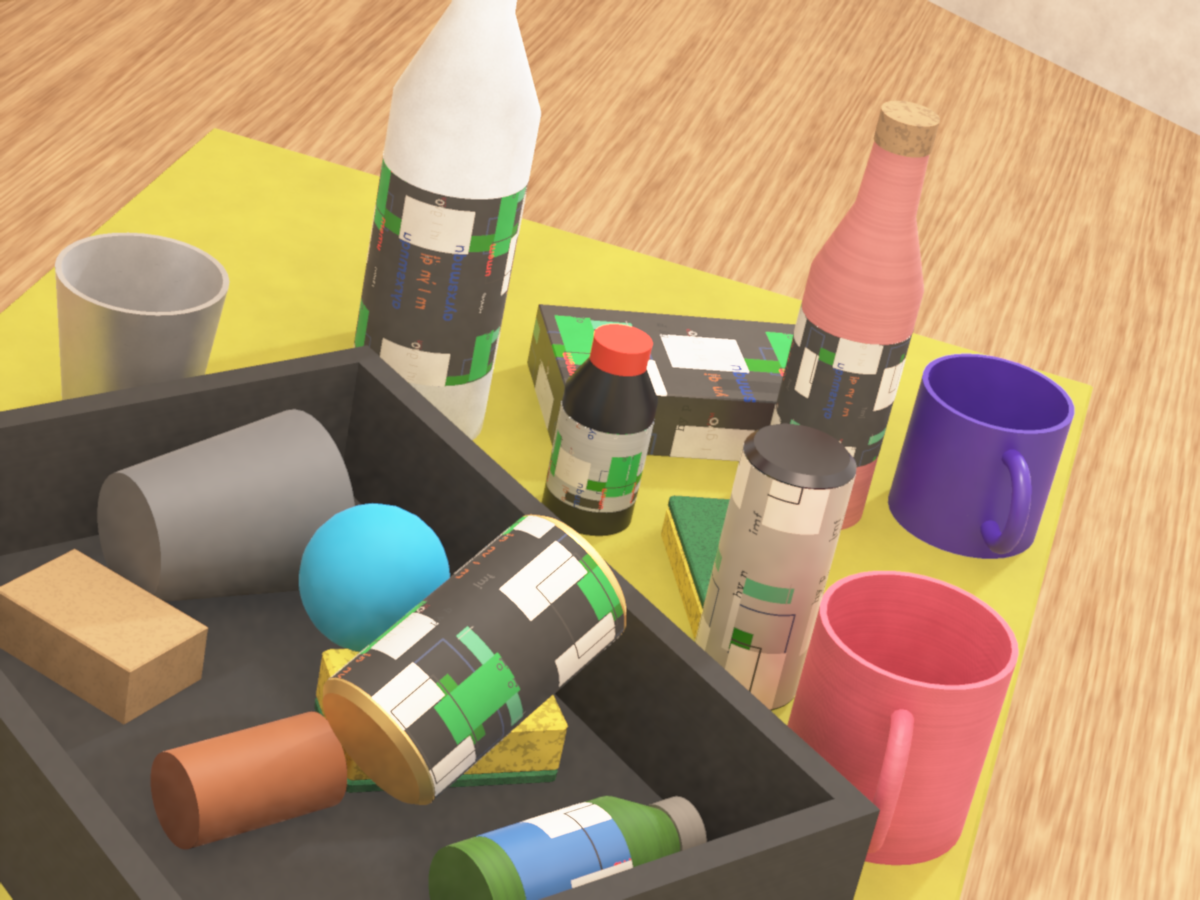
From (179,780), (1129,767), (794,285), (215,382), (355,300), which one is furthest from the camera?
(794,285)

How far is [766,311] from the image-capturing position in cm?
162.7

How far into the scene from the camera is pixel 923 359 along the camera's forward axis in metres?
1.610

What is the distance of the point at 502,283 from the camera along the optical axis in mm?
1383

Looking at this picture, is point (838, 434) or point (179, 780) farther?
point (838, 434)

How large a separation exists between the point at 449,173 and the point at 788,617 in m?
0.289

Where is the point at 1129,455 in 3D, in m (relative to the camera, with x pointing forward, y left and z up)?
(3.265, -0.652, -0.007)

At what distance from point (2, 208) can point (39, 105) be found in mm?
317

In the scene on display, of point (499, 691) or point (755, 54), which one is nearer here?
point (499, 691)

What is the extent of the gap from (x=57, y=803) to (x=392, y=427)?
35.5cm

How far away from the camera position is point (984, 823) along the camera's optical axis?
2.562 m

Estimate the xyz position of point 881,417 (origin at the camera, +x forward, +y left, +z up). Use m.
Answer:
(1.390, -0.148, 0.017)

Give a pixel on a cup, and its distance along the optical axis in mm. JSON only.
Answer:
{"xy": [132, 337], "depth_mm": 1276}

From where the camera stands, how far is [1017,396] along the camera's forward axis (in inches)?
57.30

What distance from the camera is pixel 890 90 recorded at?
13.660ft

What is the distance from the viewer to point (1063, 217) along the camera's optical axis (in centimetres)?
385.9

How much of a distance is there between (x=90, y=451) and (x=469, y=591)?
0.248 metres

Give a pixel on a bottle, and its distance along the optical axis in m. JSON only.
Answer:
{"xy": [603, 434], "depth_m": 1.338}

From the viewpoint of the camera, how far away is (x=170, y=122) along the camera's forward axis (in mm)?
3580
